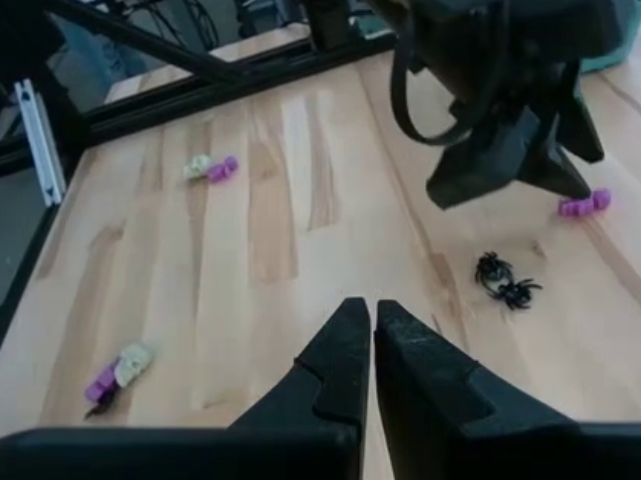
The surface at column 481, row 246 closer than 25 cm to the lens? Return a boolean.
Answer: False
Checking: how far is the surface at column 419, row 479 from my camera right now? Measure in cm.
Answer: Roughly 7.3 cm from the viewpoint.
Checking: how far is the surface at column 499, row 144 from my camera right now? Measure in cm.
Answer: The camera is 25.5 cm from the surface at column 499, row 144.
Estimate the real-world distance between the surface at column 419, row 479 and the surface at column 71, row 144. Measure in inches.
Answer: Around 27.0 in, point to point.
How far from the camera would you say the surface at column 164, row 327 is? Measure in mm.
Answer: It's about 394 mm away.
